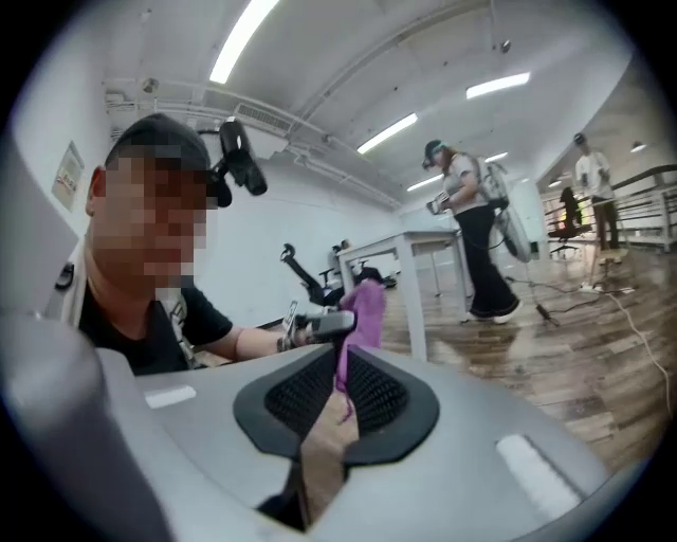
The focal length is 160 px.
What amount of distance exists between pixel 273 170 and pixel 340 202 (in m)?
1.76

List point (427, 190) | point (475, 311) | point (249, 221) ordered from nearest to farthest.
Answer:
point (475, 311) → point (249, 221) → point (427, 190)

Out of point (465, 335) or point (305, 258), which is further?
point (305, 258)

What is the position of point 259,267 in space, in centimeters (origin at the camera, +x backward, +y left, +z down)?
(-220.3, 123.1, 0.6)

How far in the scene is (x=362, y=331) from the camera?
0.19m

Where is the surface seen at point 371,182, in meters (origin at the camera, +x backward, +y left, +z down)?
(-4.645, -0.913, -2.660)

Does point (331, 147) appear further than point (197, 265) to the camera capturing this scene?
Yes

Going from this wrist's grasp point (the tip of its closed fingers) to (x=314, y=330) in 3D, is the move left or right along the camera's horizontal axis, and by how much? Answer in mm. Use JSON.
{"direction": "left", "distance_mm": 36}

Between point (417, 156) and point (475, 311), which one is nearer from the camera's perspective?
point (475, 311)

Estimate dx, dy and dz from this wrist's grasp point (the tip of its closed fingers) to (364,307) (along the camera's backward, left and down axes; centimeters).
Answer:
(-8.4, -3.3, -0.3)

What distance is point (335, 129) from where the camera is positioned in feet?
9.20

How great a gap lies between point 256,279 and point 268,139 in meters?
2.11

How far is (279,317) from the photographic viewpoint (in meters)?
2.28

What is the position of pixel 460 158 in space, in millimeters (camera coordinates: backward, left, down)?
(-803, -794, -733)

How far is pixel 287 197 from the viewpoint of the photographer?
275.0 centimetres

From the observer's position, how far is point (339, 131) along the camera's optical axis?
9.456 ft

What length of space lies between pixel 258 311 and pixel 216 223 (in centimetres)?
138.0

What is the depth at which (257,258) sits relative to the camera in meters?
2.20

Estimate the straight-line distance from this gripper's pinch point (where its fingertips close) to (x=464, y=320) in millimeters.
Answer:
1427

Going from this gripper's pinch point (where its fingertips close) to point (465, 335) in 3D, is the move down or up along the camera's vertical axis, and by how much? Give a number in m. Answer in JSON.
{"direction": "down", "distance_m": 0.415}

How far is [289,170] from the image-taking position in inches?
112.20

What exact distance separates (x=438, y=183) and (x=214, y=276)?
630.4cm

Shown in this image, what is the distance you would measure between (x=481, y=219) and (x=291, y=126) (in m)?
2.75

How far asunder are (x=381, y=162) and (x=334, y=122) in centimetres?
212.5

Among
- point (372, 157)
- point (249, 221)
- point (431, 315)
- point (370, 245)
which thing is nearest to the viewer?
point (370, 245)

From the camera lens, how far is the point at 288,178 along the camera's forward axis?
2.82 metres

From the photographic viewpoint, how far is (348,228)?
387.0 centimetres
